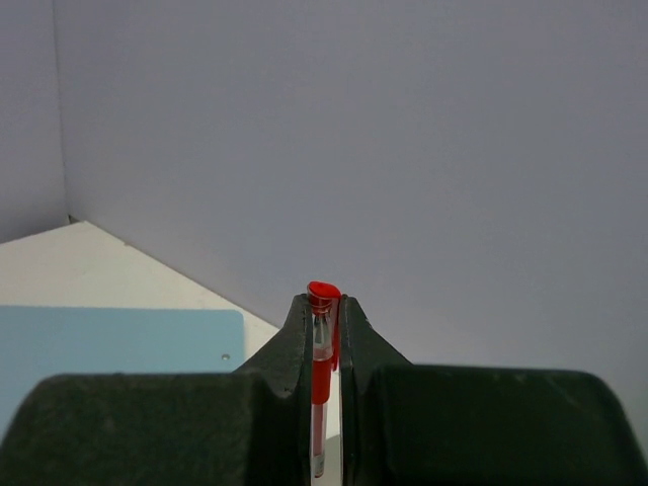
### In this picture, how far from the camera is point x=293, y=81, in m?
Around 0.374 m.

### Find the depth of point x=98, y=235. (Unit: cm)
56.0 cm.

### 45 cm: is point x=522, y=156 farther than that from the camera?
no

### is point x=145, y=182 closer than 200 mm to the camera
no

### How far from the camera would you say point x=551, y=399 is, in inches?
Roughly 1.3 in.

